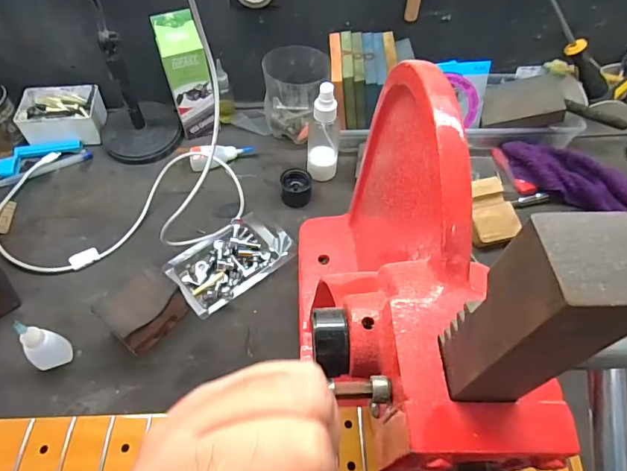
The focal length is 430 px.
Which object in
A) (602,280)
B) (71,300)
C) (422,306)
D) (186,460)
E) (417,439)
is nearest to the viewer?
(602,280)

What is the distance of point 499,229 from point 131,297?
0.419m

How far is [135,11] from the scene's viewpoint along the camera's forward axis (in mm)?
519

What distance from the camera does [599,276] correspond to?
9.9 centimetres

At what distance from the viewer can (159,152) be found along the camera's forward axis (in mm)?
586

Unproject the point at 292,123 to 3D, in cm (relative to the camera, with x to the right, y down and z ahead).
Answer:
(-3.2, -16.6, 62.1)

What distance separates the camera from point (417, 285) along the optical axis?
0.196 metres

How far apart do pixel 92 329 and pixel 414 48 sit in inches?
21.44

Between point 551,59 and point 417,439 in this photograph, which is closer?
point 417,439

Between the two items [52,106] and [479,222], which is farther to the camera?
[52,106]

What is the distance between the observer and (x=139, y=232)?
525 millimetres

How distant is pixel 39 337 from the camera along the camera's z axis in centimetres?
39.0

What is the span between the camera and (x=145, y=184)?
554 mm

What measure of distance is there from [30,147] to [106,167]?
0.382 ft

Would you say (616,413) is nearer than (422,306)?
No

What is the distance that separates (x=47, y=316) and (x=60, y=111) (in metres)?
0.306

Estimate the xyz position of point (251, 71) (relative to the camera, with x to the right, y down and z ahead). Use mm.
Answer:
(-92, -242, 612)

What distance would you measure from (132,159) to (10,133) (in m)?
0.173

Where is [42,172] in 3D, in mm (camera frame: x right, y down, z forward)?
(-378, -88, 569)

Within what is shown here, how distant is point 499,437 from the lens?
6.30 inches

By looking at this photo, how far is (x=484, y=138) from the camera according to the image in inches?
23.83

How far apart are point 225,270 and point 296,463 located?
1.271 ft

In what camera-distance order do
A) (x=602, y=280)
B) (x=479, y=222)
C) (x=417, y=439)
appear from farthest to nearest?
(x=479, y=222), (x=417, y=439), (x=602, y=280)
